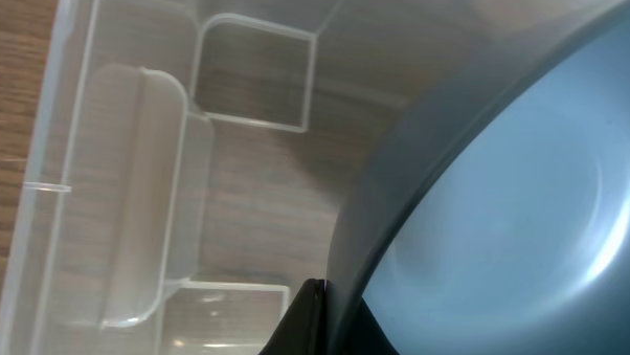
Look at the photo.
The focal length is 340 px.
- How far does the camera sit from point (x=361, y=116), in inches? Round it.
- 10 in.
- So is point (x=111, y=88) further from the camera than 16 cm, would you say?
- Yes.
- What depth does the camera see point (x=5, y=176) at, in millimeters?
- 192 mm.
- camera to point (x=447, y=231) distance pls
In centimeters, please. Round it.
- 12 cm.
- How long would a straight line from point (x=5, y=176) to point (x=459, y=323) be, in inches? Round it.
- 10 in.
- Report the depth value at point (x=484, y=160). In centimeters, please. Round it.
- 12 cm.
